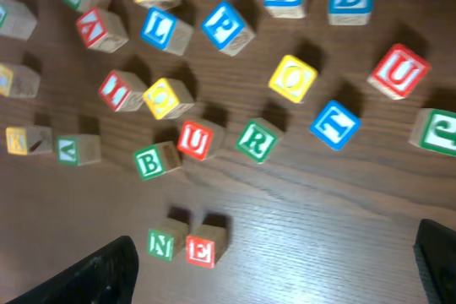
To touch the yellow-faced cube at pixel <295, 75>, the robot must shift its gripper 22 millimetres to the right, 34 millimetres up and 155 millimetres forward.
